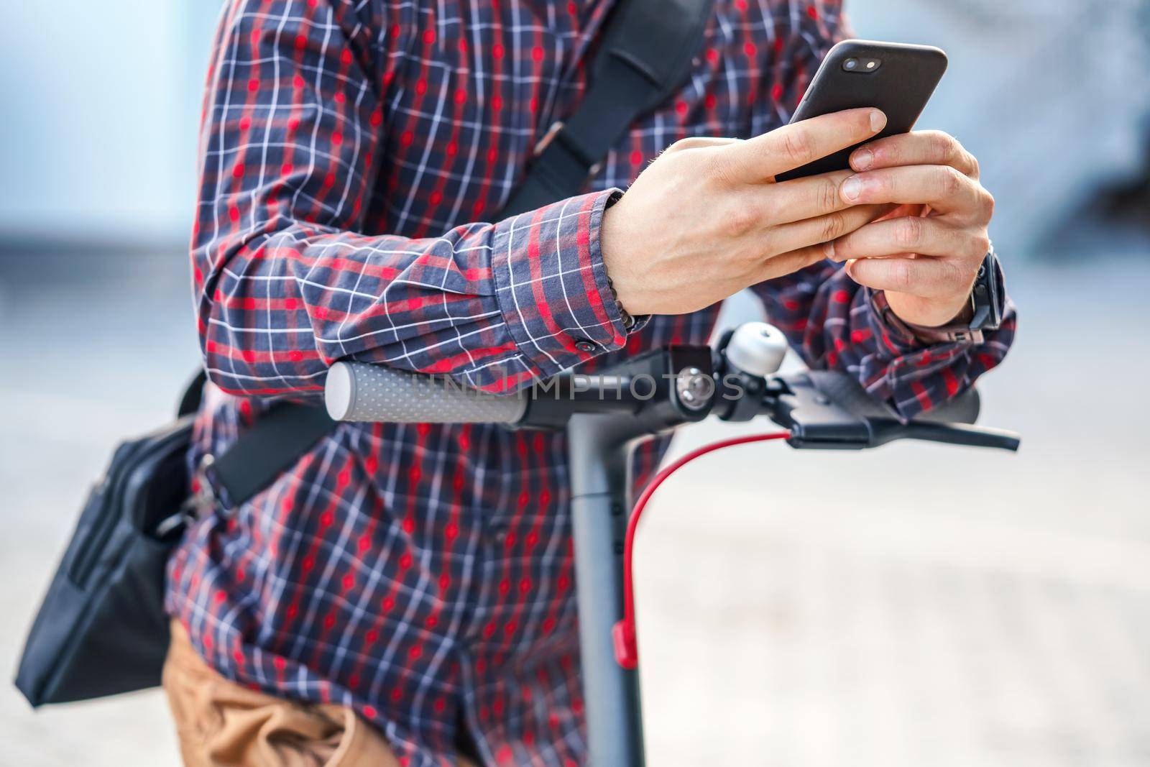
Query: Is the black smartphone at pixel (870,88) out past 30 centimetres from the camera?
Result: yes
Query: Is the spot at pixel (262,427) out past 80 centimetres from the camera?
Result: yes
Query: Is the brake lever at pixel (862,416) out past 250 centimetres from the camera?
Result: no
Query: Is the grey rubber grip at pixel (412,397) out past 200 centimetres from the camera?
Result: no
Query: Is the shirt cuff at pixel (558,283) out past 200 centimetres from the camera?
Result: no
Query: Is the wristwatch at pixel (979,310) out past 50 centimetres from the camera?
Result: yes
